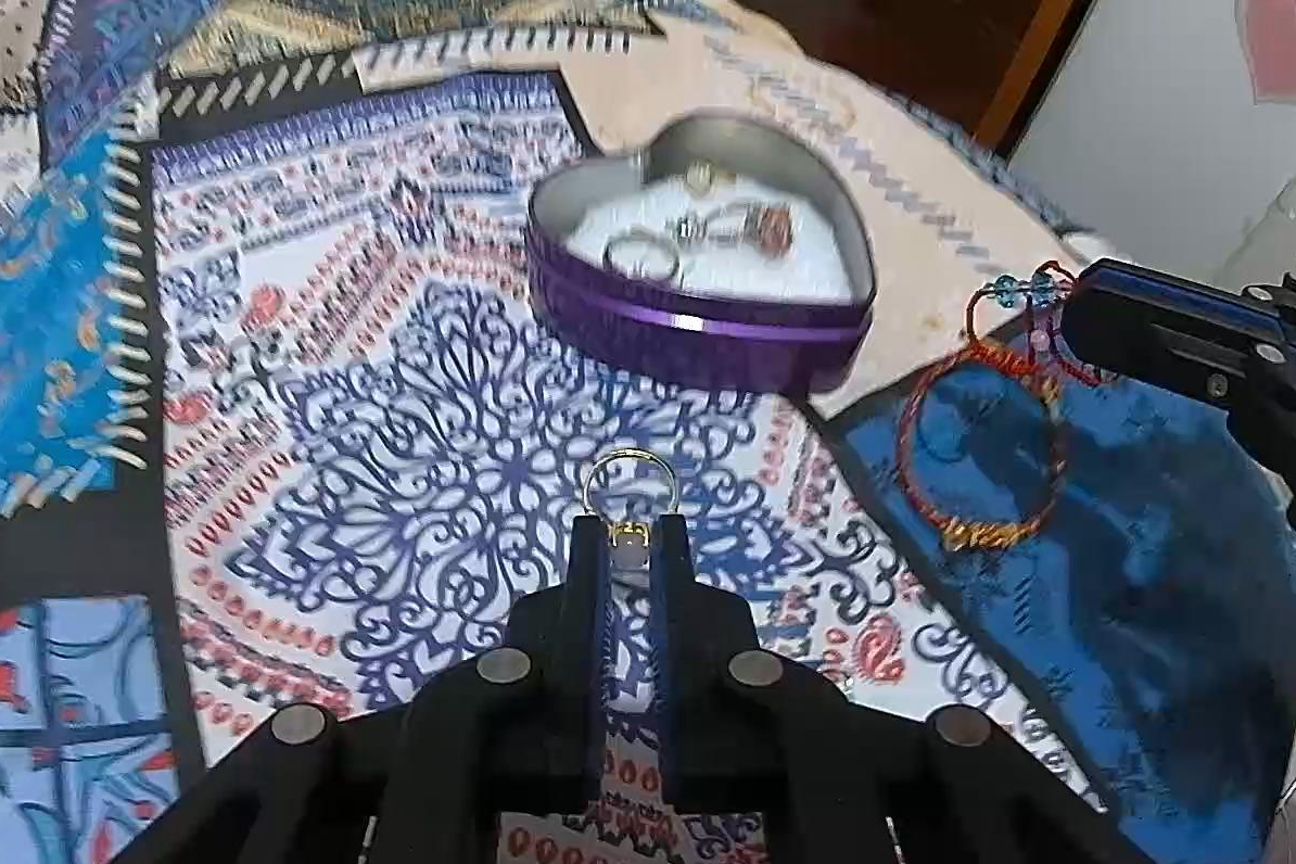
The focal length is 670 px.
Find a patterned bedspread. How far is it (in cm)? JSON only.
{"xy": [212, 417], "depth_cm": 15.4}
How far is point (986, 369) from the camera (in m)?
0.187
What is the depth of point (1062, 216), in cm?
27.2
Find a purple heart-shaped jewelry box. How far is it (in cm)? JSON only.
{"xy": [688, 339], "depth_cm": 17.0}
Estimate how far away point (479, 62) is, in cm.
25.0
